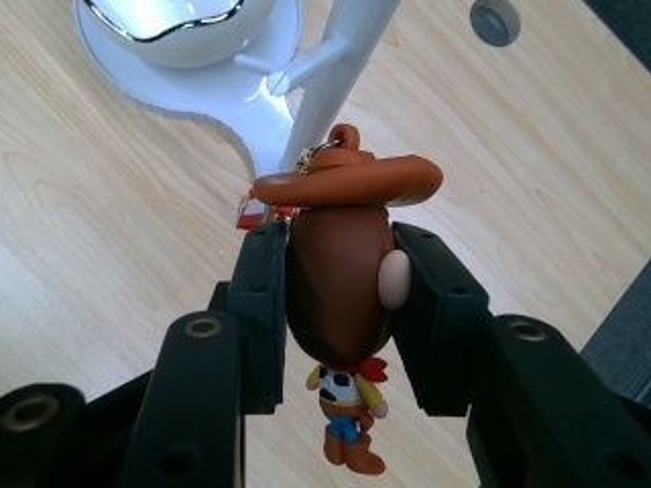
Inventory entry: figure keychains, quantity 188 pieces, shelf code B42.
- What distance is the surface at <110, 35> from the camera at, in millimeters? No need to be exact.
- 265 mm
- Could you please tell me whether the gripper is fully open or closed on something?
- Closed on an object
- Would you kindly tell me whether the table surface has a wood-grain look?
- Yes, it does.
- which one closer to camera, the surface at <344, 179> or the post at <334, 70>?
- The surface at <344, 179>
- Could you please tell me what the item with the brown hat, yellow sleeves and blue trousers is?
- It is a cowboy figure keychain.
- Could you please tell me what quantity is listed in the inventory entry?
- The listed quantity is 188 pieces.
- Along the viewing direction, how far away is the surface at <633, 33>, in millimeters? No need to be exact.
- 1392 mm
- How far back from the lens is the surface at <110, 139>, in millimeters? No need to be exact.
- 319 mm
